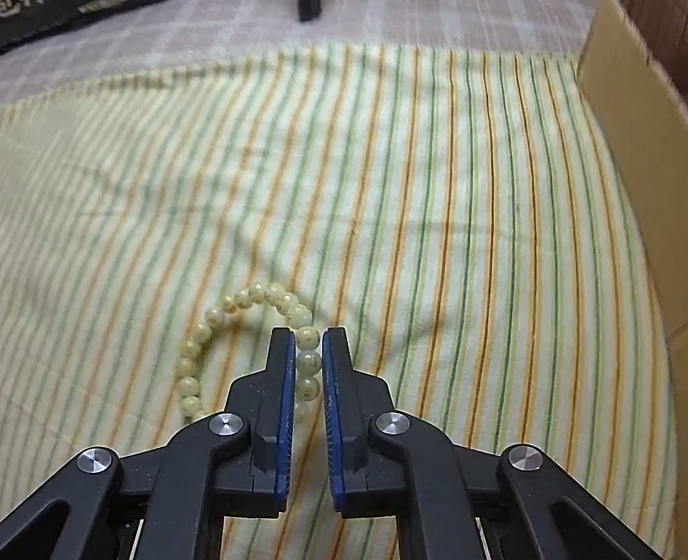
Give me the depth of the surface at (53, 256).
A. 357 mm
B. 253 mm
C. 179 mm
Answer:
C.
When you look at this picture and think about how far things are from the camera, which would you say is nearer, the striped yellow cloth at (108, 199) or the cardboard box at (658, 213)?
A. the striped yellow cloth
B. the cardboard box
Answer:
B.
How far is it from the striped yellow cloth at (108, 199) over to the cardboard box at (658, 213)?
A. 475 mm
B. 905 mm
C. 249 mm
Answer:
C.
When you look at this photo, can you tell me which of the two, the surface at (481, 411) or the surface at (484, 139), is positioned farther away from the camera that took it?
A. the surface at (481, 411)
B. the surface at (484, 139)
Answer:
B.
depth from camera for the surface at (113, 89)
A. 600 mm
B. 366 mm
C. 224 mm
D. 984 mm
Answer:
C.
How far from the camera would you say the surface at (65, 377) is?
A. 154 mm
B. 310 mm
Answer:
A.
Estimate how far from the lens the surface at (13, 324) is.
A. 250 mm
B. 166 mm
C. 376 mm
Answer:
B.
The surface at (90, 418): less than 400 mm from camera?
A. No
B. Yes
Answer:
B.
